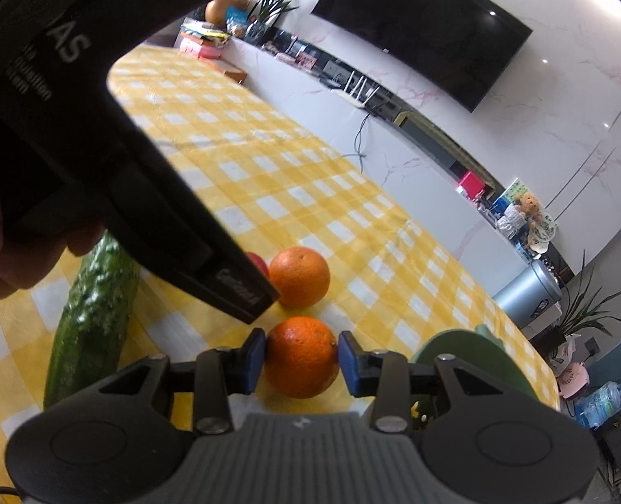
What distance separates the long dark-green cucumber at (91, 321) from the surface at (152, 299)?
[A] 6.6cm [B] 13.5cm
A
Which one is more distant from the lens: the long dark-green cucumber at (91, 321) or the surface at (507, 248)?
[A] the surface at (507, 248) [B] the long dark-green cucumber at (91, 321)
A
Along the viewing direction, how far away is the orange at (301, 356)?
[A] 21.0cm [B] 8.2cm [C] 5.1cm [D] 13.1cm
D
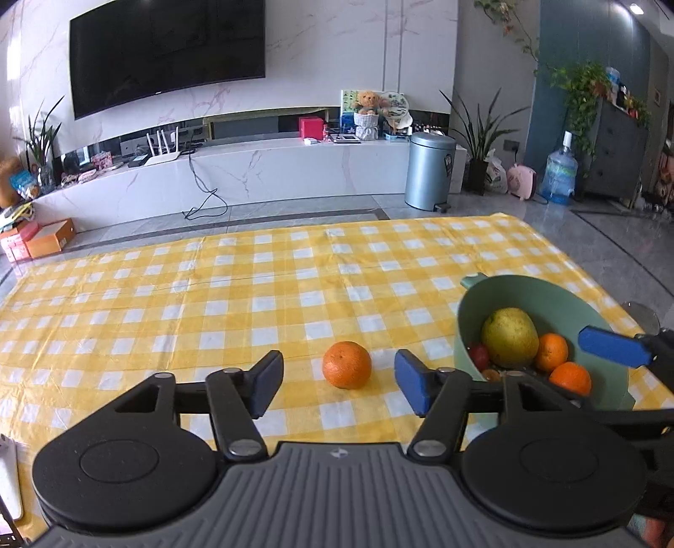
What distance separates the large yellow-green pear at (510, 337) from the green bowl at (485, 295)?
[A] 11.3cm [B] 5.4cm
B
Which one is more distant from the lens: the surface at (124, 403) or the green bowl at (485, 295)?
[A] the green bowl at (485, 295) [B] the surface at (124, 403)
A
Along the viewing direction, how far away is the lone orange at (346, 364)?
[A] 28.1cm [B] 14.8cm
A
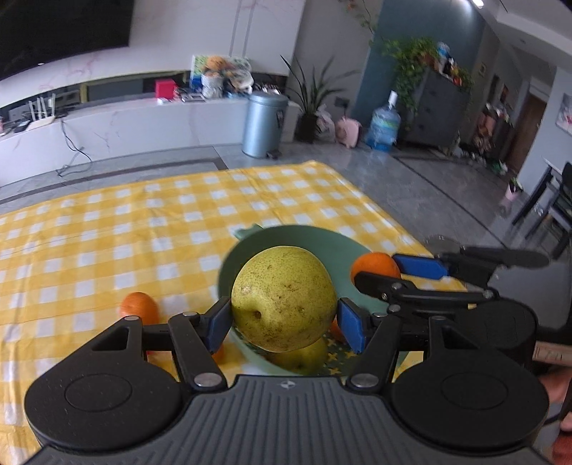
What distance separates the pear at (284, 298) from the surface at (208, 373)?
[A] 3.6cm [B] 6.4cm
B
Which one is more distant from the lens: the pear at (284, 298) or the green bowl at (315, 238)?
[A] the green bowl [B] the pear
A
Along the viewing direction, how far away is the surface at (211, 79)?
[A] 99.8cm [B] 222.3cm [C] 331.6cm [D] 149.0cm
D
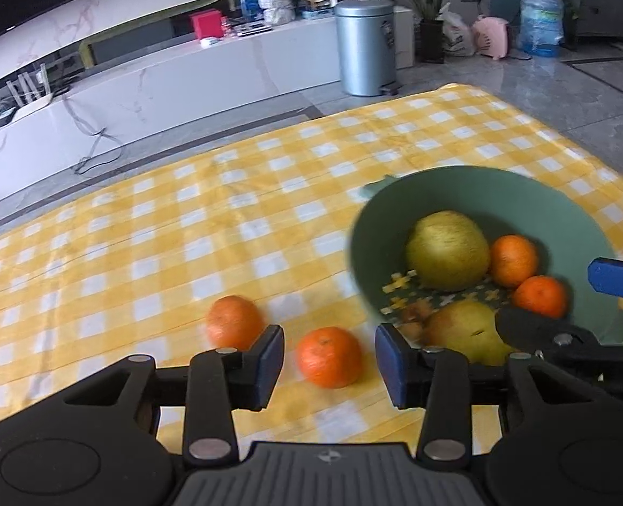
What distance separates the surface at (382, 250) from the grey bin at (365, 46)?
[A] 141.9cm [B] 244.0cm
A
Which one is more distant from the lens: the yellow checked tablecloth at (113, 255) or the grey bin at (365, 46)?
[A] the yellow checked tablecloth [B] the grey bin
B
Along the viewing direction, how far away is the green bowl at (580, 217)?
[A] 26.4cm [B] 13.5cm
A
